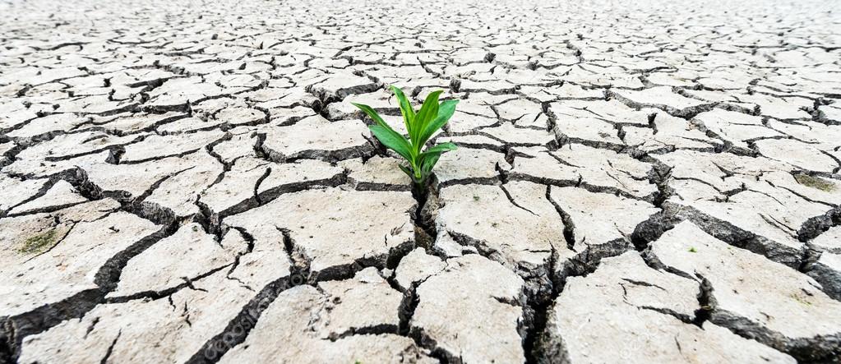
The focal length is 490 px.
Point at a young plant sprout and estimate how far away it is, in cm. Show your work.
Location: (415, 132)
Edges: (401, 89), (423, 185)
Span in the image = sqrt((423 - 401)^2 + (185 - 89)^2) = 98 px
Actual span: about 13.9 cm
Depth = focal length * actual span / span in the image = 490 * 13.9 / 98 = 69.5 cm
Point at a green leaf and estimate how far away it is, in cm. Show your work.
Location: (425, 117)
Edges: (414, 149), (436, 91)
Span in the image = sqrt((436 - 414)^2 + (149 - 91)^2) = 62 px
Actual span: about 8.6 cm
Depth = focal length * actual span / span in the image = 490 * 8.6 / 62 = 68.0 cm
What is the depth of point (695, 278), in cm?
54.0
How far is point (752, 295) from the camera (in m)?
0.518
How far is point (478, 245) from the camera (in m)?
0.591
